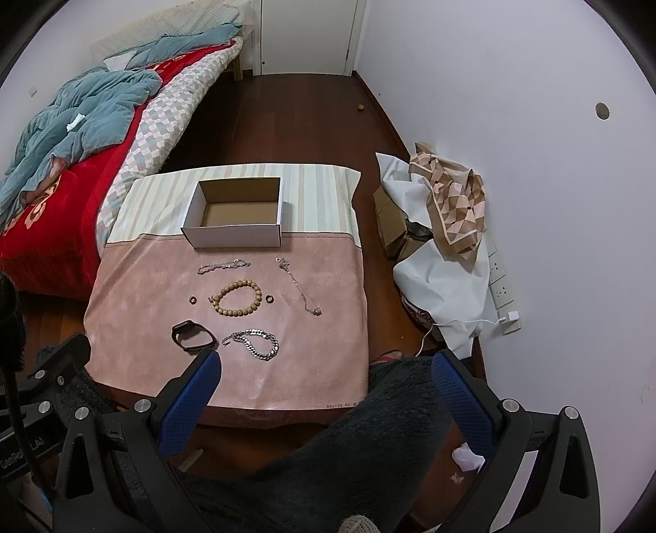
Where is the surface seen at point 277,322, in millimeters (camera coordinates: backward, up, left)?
(-416, -74, 81)

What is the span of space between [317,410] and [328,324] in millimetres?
146

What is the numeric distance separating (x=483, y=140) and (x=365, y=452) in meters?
0.968

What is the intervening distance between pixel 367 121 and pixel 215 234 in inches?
61.37

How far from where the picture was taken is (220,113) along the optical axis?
55.17 inches

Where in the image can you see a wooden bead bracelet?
(238, 297)

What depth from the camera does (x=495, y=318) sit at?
0.734m

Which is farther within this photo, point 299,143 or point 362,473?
point 299,143

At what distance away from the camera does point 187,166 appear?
1.150m

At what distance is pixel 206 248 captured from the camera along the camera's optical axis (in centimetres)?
45.9

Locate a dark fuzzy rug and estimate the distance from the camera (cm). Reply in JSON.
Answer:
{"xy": [349, 455], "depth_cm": 26.9}

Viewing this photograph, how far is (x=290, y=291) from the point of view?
442 mm

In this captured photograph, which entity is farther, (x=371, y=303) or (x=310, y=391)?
(x=371, y=303)

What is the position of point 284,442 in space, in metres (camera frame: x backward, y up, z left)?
(-0.695, -0.538, 0.135)

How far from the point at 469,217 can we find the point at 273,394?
762 millimetres

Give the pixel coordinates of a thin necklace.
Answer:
(299, 284)

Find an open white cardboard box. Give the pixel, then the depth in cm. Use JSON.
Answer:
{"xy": [238, 217], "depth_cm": 49.5}

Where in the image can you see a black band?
(192,335)

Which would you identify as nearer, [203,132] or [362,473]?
[362,473]

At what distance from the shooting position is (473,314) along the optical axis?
2.389ft

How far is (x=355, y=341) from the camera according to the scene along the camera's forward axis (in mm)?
419

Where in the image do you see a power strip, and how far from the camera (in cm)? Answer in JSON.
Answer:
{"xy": [502, 282], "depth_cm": 69.6}

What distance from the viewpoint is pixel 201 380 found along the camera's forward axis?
8.4 centimetres
